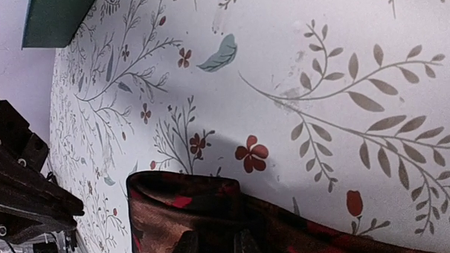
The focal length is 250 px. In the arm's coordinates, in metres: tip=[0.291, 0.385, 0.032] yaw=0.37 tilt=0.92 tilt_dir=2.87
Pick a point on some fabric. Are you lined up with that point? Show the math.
Fabric: pixel (313, 104)
Where the gripper would land if lowered straight down: (249, 225)
Gap right in the image ≈ 0.031 m
Gap up in the image ≈ 0.053 m
Image right, in the arm's axes = (cos(yaw), sin(yaw)) = (cos(0.37), sin(0.37)) = (0.932, 0.362)
Image up, in the arm's axes = (-sin(yaw), cos(yaw)) = (-0.362, 0.932)
Move = gap right · image right + gap up · image up = 0.031 · (0.932, 0.362) + 0.053 · (-0.362, 0.932) = (0.010, 0.061) m
Goal = tip + move = (0.291, 0.385) + (0.010, 0.061) = (0.301, 0.446) m
Length of the move = √(0.010² + 0.061²) = 0.062 m
Lined up (within 0.02 m)? 0.062 ≥ 0.02, so no
